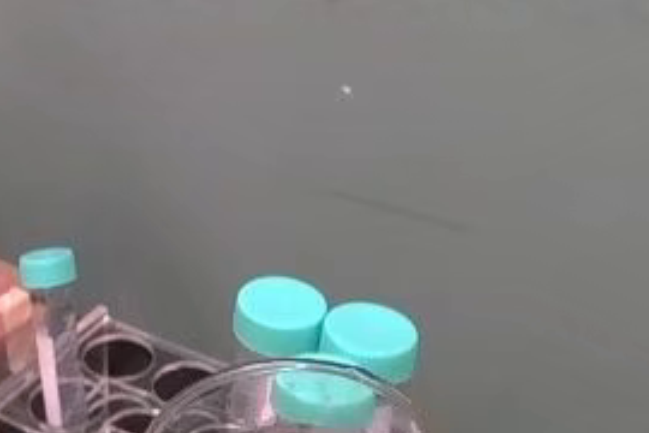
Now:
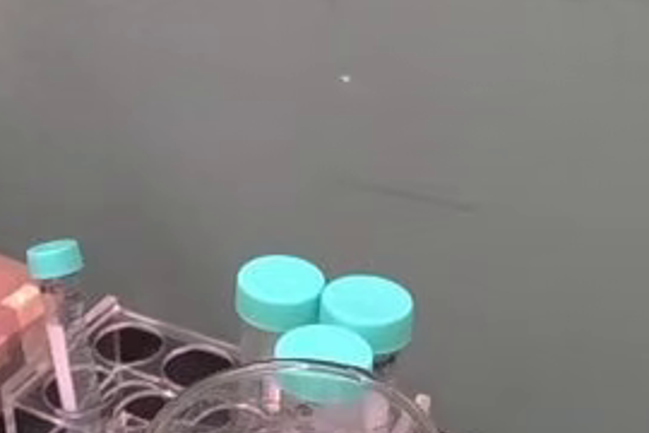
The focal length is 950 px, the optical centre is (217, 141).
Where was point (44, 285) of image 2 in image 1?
[35, 293]
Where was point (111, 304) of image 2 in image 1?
[102, 314]
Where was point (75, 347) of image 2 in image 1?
[64, 359]
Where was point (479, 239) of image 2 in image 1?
[472, 259]
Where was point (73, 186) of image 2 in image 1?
[61, 182]
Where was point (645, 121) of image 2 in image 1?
[648, 150]
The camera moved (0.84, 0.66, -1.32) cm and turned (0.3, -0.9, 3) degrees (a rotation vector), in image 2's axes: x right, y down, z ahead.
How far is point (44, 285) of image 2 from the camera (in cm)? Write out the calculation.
Match in image 1: (35, 293)
Lens distortion: small
With the camera's turn undone = (35, 293) rotated by (-0.3, 0.9, -3) degrees = (59, 307)
Disparity in y = 307 - 285 = 22 px
Pixels from centre = 307 - 141 = 166 px
Depth = (focal length * move down - pixels from centre * move ahead) / disparity = (950 * 0.66 - 166 * (-1.32)) / 22 = (627 - (-219.12)) / 22 = 846.12 / 22 = 38.5 cm
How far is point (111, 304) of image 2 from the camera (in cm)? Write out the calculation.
Match in image 1: (102, 314)
Lens distortion: small
With the camera's turn undone = (102, 314) rotated by (-0.3, 0.9, -3) degrees = (126, 324)
Disparity in y = 324 - 304 = 20 px
Pixels from centre = 324 - 141 = 183 px
Depth = (focal length * move down - pixels from centre * move ahead) / disparity = (950 * 0.66 - 183 * (-1.32)) / 20 = (627 - (-241.56)) / 20 = 868.56 / 20 = 43.4 cm
